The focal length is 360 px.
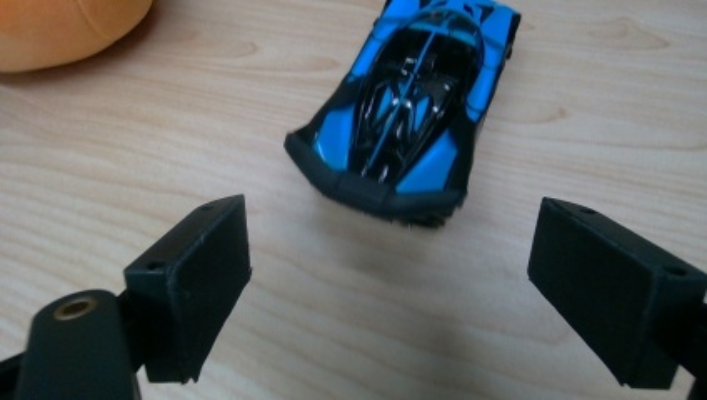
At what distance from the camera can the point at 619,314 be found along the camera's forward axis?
6.8 centimetres

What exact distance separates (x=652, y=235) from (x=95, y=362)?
18.0cm

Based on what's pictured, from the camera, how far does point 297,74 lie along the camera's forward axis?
0.643ft

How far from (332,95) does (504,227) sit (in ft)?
0.291

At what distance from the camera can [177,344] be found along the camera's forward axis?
6.3 cm

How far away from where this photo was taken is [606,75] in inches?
7.19

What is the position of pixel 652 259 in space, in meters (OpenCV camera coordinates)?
(0.053, 0.011, 0.064)

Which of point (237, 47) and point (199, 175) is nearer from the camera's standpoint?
point (199, 175)

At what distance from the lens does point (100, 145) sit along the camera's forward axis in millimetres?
181

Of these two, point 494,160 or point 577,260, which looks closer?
point 577,260

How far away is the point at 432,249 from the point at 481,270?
20 mm

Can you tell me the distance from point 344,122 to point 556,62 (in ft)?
0.419

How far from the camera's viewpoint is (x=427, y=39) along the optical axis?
16.0cm

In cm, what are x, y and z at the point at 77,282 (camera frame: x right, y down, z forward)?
(-11.3, 3.4, 14.8)

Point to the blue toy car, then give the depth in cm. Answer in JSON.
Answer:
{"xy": [412, 104], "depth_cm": 14.2}

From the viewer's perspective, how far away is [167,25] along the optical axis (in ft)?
0.732

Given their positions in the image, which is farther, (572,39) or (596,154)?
(572,39)

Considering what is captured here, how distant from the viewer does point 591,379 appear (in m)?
0.121
